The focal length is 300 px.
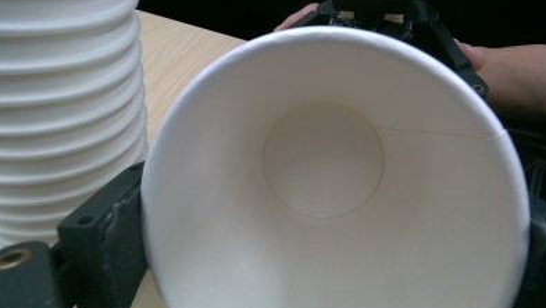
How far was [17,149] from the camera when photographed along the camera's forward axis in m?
0.111

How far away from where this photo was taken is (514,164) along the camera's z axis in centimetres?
6.1

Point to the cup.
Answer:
(324, 157)

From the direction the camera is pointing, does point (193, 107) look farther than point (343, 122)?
No

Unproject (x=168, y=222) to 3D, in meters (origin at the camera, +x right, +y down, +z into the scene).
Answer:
(-0.027, 0.018, 0.078)

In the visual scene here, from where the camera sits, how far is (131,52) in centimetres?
12.8

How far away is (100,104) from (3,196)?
0.055 metres

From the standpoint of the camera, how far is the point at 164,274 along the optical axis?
0.246ft

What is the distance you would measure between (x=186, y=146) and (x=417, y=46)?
6.24 inches

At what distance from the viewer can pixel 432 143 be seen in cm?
7.9

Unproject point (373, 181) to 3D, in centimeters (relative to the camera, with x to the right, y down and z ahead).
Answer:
(3.7, 1.0, 11.3)

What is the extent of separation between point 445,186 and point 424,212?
0.011 meters

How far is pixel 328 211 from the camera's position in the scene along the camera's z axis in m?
0.121

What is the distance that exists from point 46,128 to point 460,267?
0.452 ft

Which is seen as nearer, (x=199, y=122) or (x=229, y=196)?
(x=199, y=122)

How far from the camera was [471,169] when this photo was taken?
0.230ft

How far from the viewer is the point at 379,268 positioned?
0.090 metres

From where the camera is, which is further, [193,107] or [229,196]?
[229,196]
